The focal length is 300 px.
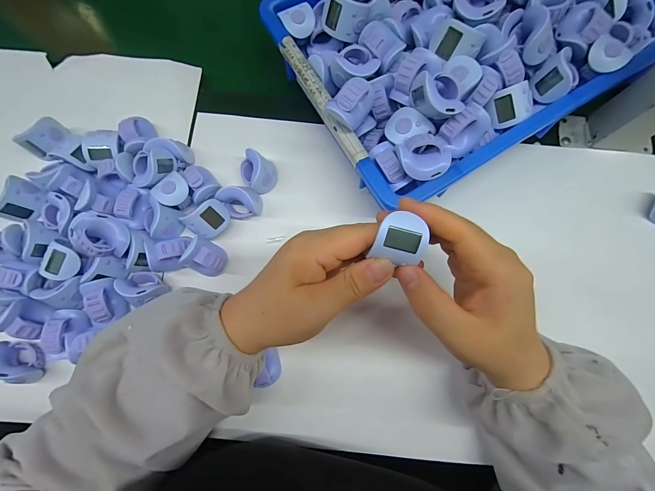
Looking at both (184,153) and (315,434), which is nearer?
(315,434)

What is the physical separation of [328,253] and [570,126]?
0.330m

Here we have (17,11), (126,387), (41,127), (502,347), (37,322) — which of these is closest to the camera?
(502,347)

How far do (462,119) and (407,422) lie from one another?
25.8 centimetres

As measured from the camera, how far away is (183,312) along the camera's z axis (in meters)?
0.192

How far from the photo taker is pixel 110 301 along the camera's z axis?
268 millimetres

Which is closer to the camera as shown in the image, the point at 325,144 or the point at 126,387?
the point at 126,387

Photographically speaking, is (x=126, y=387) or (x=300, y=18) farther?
(x=300, y=18)

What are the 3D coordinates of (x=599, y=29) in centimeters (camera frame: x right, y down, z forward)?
(22.7, -18.0, 25.2)

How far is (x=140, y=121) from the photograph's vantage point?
0.990 feet

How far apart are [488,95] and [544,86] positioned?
0.195ft

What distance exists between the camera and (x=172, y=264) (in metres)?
0.272

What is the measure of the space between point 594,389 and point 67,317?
0.402m

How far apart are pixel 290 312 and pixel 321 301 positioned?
0.066 ft

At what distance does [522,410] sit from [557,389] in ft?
0.082

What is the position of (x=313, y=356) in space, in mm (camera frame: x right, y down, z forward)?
(-13, 103, 279)

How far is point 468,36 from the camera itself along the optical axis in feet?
0.768

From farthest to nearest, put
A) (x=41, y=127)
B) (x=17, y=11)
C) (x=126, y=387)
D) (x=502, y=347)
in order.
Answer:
(x=17, y=11)
(x=41, y=127)
(x=126, y=387)
(x=502, y=347)

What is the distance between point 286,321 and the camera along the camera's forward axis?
18.3 cm

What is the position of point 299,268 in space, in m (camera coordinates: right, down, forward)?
(-0.017, 0.014, 0.182)

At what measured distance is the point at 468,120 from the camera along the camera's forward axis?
0.235 meters

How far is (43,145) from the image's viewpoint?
0.292m

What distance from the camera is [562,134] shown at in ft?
1.072
